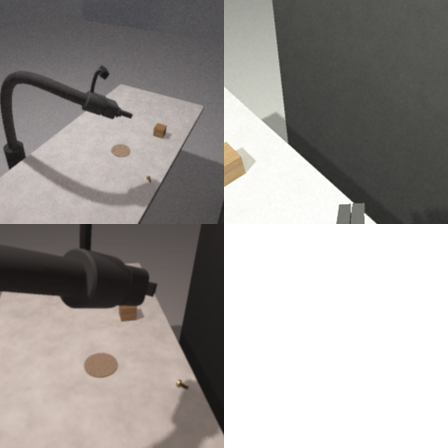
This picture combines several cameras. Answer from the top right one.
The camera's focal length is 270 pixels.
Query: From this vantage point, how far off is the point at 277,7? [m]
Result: I'd say 0.901 meters.
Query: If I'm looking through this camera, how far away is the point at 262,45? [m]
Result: Roughly 2.274 meters.
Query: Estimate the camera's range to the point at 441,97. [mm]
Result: Looks like 572 millimeters.
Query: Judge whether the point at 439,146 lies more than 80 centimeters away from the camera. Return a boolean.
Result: false
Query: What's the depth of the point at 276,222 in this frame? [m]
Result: Depth: 0.476 meters.
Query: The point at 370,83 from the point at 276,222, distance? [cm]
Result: About 41.3 centimeters apart.
